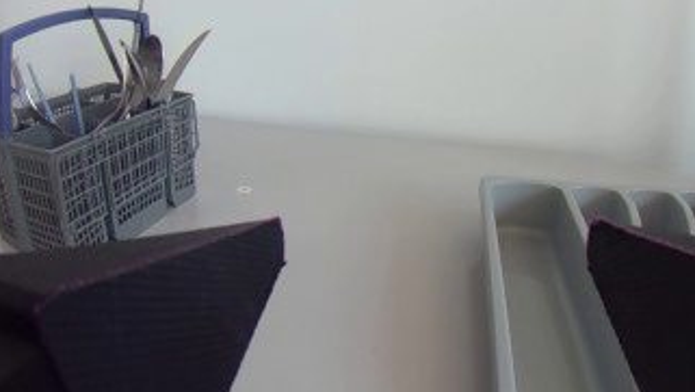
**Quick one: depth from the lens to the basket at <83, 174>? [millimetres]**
around 380 mm

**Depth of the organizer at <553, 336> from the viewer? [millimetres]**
around 346 mm

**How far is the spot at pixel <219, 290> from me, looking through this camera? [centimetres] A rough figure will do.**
around 8 cm

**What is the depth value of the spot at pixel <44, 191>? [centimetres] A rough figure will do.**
around 36 cm

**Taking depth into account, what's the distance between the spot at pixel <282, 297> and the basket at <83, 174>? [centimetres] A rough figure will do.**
around 20 cm

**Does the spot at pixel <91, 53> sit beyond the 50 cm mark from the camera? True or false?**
true

